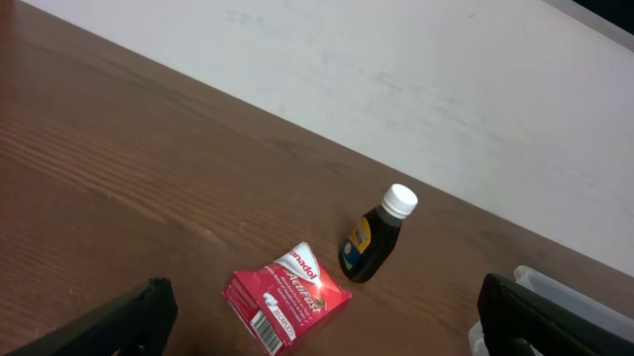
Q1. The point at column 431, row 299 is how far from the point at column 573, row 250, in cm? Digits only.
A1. 52.7

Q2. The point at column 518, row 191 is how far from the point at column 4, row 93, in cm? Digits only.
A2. 80.8

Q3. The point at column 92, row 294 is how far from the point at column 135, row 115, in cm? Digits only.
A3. 27.2

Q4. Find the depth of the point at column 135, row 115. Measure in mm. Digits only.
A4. 426

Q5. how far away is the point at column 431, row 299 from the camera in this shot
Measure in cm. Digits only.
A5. 37.7

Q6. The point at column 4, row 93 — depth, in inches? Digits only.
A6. 14.1

